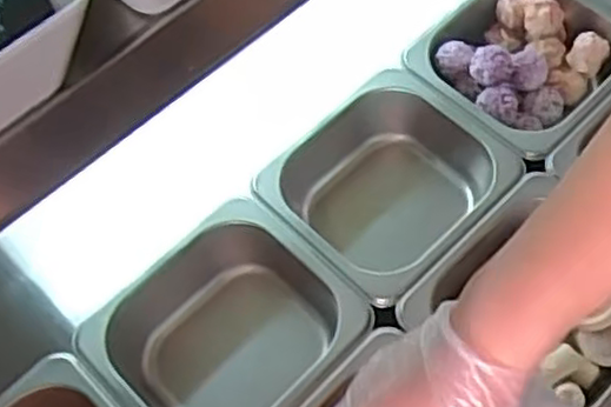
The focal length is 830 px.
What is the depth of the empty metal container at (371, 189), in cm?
71.0
